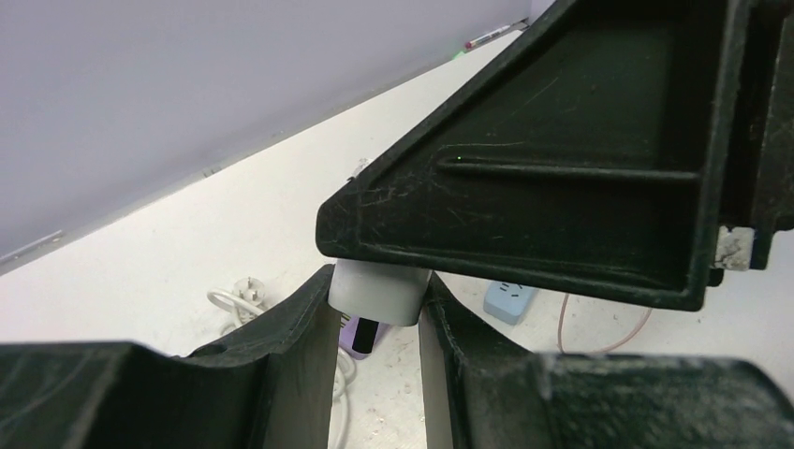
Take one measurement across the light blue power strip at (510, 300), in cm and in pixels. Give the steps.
Physical span ≈ 4.5 cm
Edge pixels: (488, 289), (526, 308)
Apparent span = sqrt((526 - 488)^2 + (308 - 289)^2) = 42 px
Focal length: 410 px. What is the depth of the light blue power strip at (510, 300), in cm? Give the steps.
Distance from the camera = focal length * physical span / apparent span = 410 * 4.5 / 42 = 43.9 cm
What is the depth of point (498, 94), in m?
0.086
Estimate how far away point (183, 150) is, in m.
0.623
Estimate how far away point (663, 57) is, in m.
0.076
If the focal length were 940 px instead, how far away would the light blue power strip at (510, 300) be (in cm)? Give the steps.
Distance from the camera = focal length * physical span / apparent span = 940 * 4.5 / 42 = 100.7 cm
